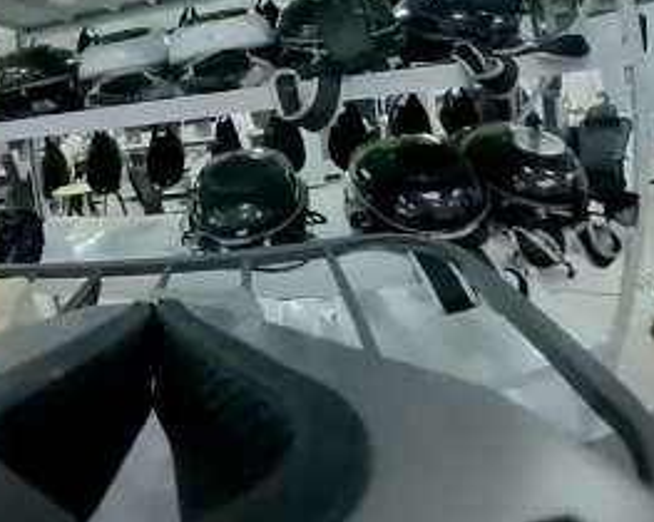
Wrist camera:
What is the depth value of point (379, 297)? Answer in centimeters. 90.1
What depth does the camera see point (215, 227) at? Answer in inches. 36.7
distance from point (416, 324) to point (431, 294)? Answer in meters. 0.090
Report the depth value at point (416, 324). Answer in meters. 0.844
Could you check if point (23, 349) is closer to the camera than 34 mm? No.
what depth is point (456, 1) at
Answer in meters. 0.839
